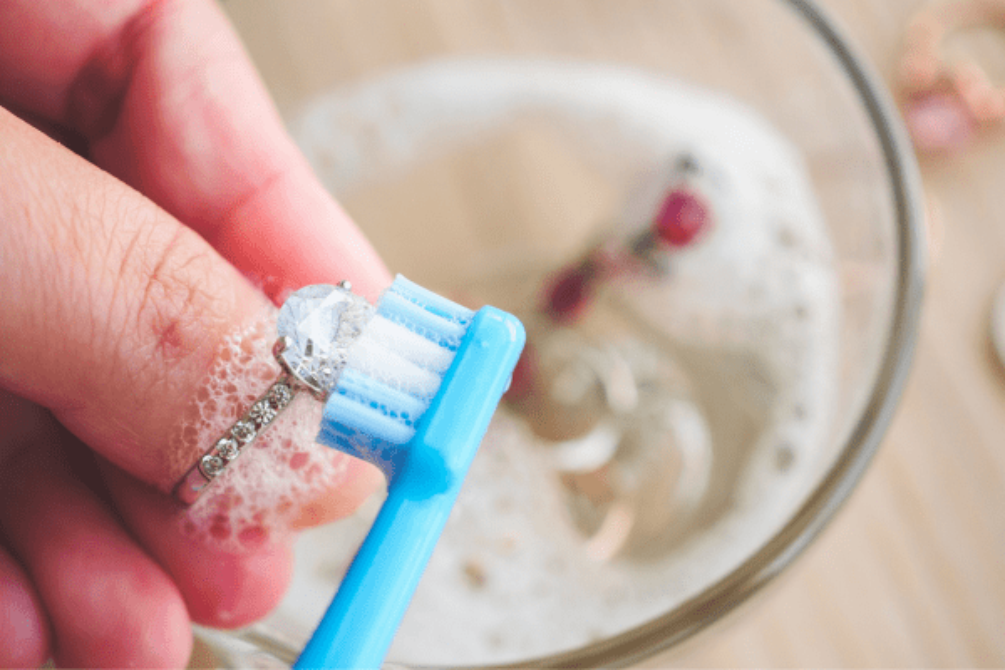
Please compute the straight-line distance between the diamond ring at (302, 367) and pixel (245, 143). I need it in cm. A rough figure will do.
Answer:
About 3 cm.
As seen in the photo, which lies farther from the camera: pixel (245, 143) or the diamond ring at (302, 367)?
Answer:
Pixel (245, 143).
Is the solitaire diamond at (320, 334) nearer than 9 cm to the camera or not?
Answer:
Yes.
Less than 16 cm between the lens and pixel (235, 101)?
Answer:
Yes.
In this picture, how far from the camera is pixel (91, 298) (cm)? A rough figure will do.
Answer:
About 7 cm.
Please tell me the depth of pixel (190, 131) as seen from the camera. I need it in cm. A rough figure will do.
Answer:
About 9 cm.
Checking: how far is the solitaire diamond at (320, 334) from pixel (235, 101) (cm)? A rough figure will do.
Answer:
About 3 cm.
How far is pixel (91, 298) from pixel (190, 131) (cm)? A rough figure will do.
Answer:
About 3 cm.
